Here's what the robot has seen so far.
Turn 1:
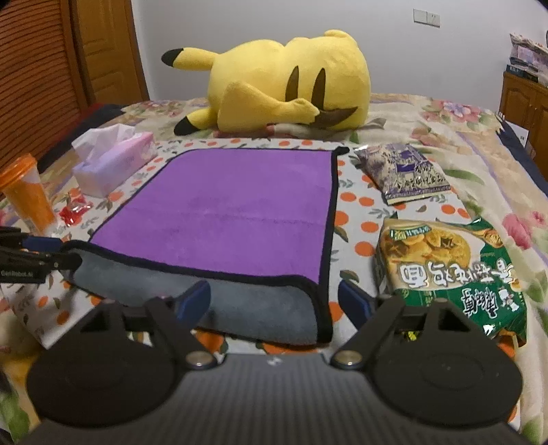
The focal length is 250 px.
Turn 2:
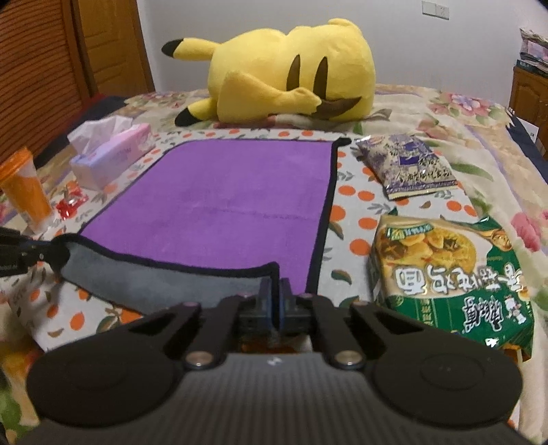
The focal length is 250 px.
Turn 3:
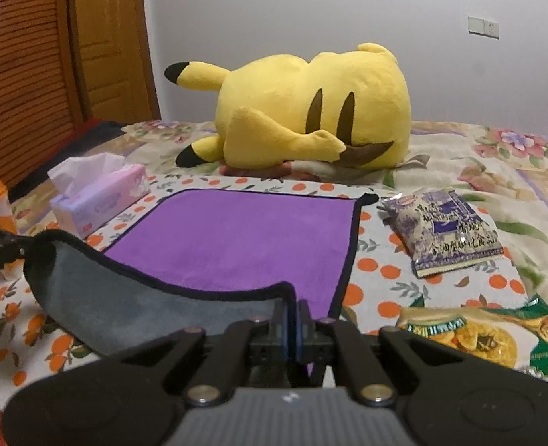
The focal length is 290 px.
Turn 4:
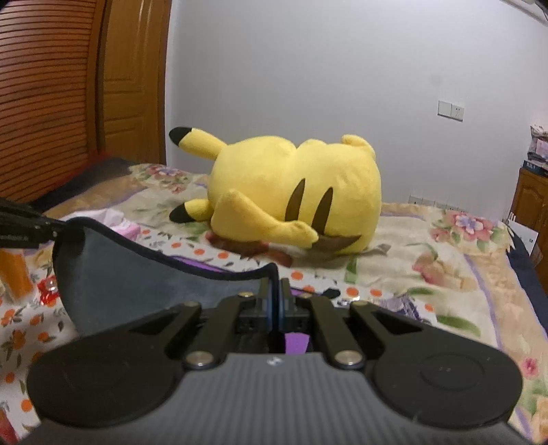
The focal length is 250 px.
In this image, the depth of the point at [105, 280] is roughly 185 millimetres.
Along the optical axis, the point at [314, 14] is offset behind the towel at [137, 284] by 966 millimetres.
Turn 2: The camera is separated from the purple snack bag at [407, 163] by 281 millimetres.
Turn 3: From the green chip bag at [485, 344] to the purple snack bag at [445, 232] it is 152 millimetres.
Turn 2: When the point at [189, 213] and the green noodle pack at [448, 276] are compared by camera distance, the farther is the point at [189, 213].
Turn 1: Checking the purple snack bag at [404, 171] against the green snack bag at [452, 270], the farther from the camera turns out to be the purple snack bag.
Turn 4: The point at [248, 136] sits 1621 millimetres from the camera.
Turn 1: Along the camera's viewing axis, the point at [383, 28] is 1044 millimetres out.
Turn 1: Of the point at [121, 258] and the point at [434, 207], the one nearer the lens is the point at [121, 258].
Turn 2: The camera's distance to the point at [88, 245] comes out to 213 millimetres.
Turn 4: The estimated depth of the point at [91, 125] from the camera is 729 millimetres.
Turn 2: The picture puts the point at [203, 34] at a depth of 1314 millimetres.
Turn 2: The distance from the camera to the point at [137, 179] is 357 millimetres.
